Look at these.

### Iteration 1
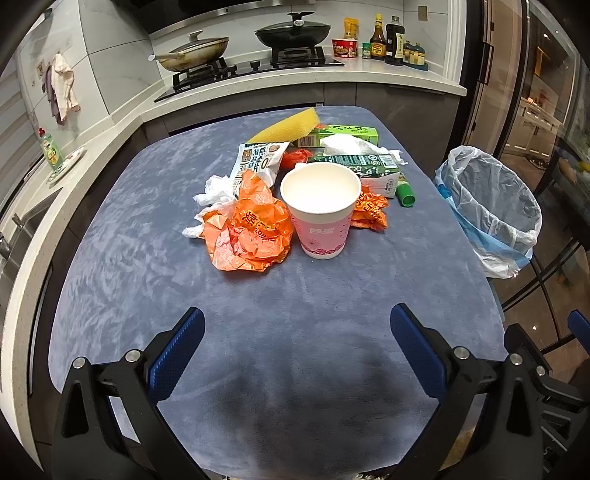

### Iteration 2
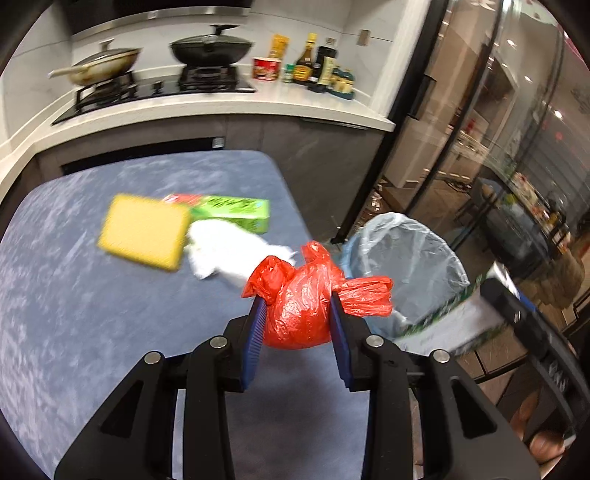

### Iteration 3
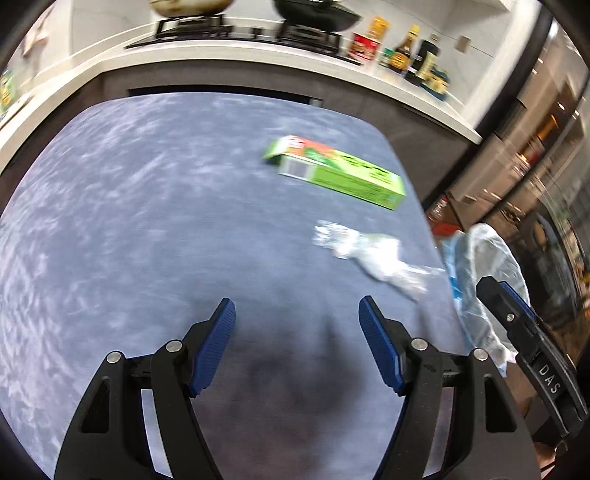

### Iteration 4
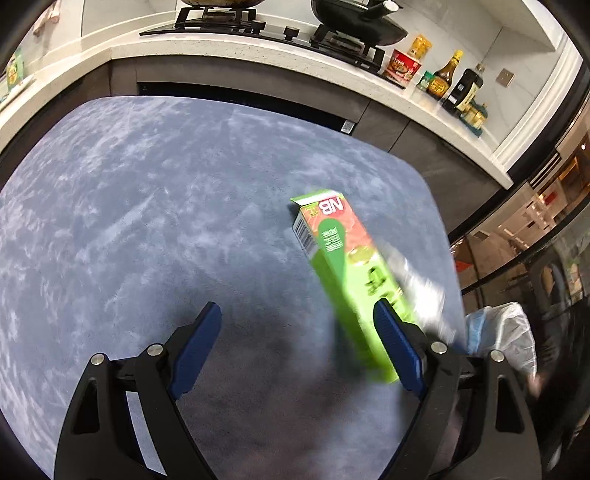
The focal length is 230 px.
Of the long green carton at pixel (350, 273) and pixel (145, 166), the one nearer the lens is the long green carton at pixel (350, 273).
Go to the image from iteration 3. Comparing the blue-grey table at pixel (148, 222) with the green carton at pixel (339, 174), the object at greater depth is the green carton.
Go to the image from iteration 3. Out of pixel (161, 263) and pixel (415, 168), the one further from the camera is pixel (415, 168).
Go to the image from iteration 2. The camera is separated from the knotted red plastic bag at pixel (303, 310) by 11 cm.
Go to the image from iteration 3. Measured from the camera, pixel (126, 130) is 25 cm away.
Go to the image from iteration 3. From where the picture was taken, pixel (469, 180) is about 165 cm away.
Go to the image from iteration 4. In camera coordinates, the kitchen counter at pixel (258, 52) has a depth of 34 cm.
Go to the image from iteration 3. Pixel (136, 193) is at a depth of 19 cm.
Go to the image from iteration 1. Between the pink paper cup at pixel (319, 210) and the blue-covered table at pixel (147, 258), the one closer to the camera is the pink paper cup.
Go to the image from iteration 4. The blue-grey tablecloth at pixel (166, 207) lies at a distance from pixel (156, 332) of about 10 cm.
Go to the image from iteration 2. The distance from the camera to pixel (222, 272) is 21 cm.
